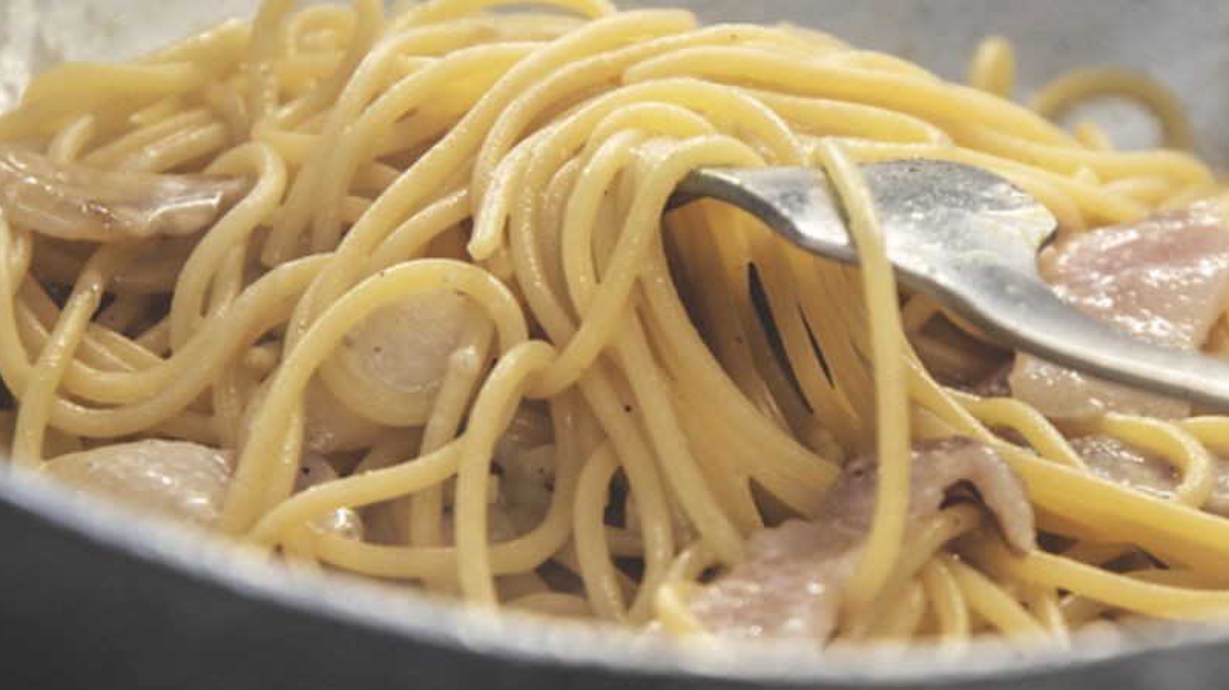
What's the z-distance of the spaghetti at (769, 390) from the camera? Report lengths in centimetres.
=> 30.5 centimetres
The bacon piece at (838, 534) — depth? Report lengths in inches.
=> 11.1 inches
